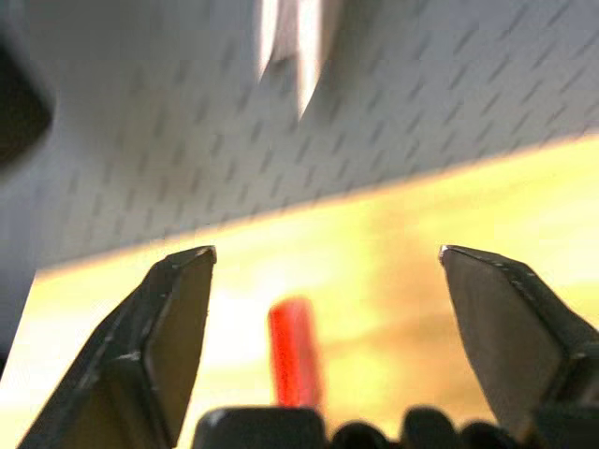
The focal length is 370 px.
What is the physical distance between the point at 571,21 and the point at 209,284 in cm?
22.1

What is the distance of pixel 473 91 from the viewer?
213 millimetres

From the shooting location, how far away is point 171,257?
0.087 m

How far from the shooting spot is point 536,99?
224 millimetres

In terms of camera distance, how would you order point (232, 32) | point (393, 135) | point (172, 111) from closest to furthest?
point (232, 32)
point (172, 111)
point (393, 135)

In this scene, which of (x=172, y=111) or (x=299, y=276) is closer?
(x=172, y=111)

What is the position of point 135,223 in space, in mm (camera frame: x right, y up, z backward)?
(-120, 4, -269)

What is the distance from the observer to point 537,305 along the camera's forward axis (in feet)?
0.230

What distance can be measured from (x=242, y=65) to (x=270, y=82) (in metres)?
0.017

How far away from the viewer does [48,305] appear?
0.278 m

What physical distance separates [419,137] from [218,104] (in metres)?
0.127

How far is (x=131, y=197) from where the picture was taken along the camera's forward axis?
248 mm

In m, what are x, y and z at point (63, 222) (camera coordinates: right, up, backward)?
(-0.167, 0.005, -0.257)

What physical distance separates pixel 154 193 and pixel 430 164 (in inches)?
7.46

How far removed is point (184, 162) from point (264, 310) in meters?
0.106

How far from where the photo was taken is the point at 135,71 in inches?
6.95

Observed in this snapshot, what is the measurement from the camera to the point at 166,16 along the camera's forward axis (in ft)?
0.518

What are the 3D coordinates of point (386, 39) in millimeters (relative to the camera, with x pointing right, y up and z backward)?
(42, 93, -181)

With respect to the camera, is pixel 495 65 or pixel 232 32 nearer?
pixel 232 32

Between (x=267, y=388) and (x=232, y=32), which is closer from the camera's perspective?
(x=232, y=32)

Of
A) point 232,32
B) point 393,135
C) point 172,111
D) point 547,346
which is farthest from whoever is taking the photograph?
point 393,135

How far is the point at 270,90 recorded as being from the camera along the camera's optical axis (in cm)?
19.5

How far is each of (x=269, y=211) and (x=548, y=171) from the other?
0.196 metres
